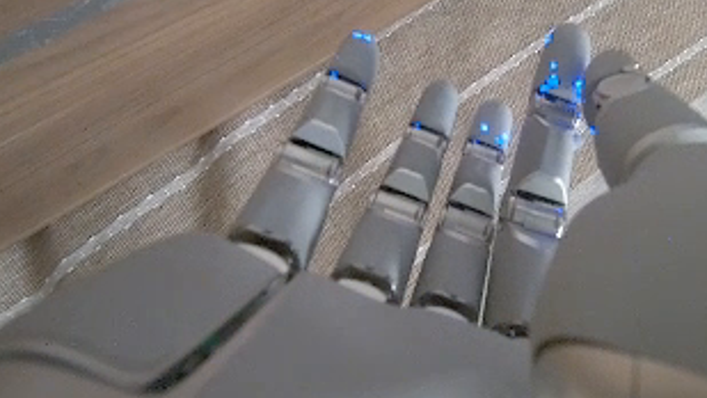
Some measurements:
**Could you figure out which of pixel x=440, y=51 and pixel x=21, y=99 is farther away?
Options: pixel x=440, y=51 | pixel x=21, y=99**
pixel x=440, y=51

**Would pixel x=415, y=67 be farther from the viewpoint than pixel x=195, y=10?
Options: Yes | No**
Yes

**which is nearer, pixel x=106, y=133 or pixel x=21, y=229
Options: pixel x=21, y=229 | pixel x=106, y=133**
pixel x=106, y=133

